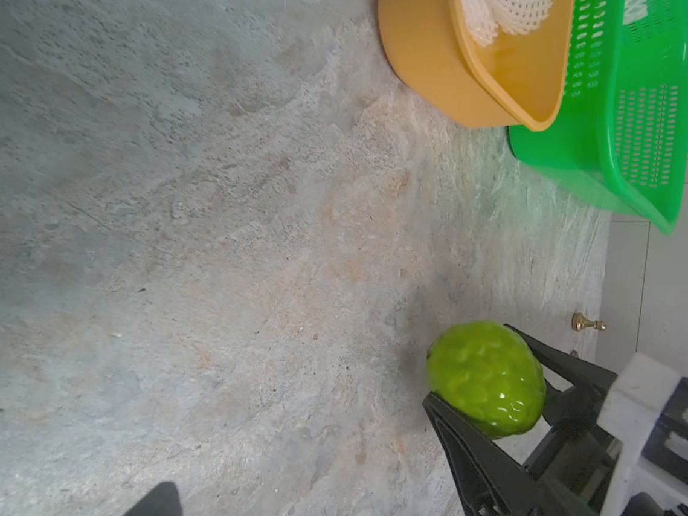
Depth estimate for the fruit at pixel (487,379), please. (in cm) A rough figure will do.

24

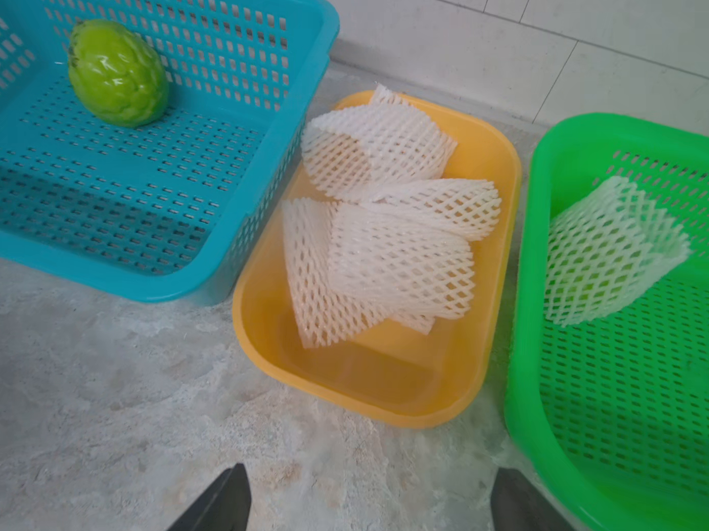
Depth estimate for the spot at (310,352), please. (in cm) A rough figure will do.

26

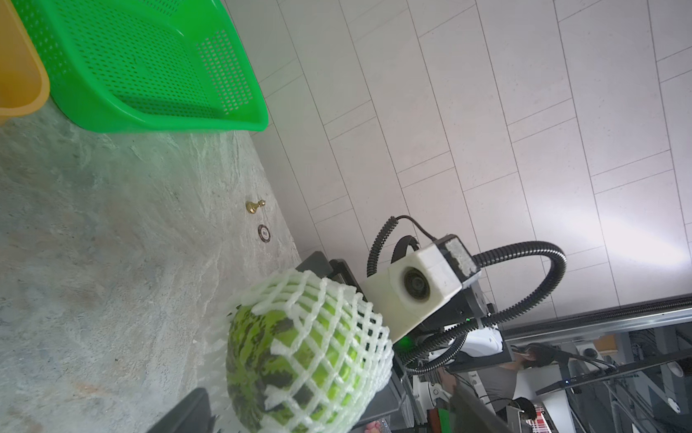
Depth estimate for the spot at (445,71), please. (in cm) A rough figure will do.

62

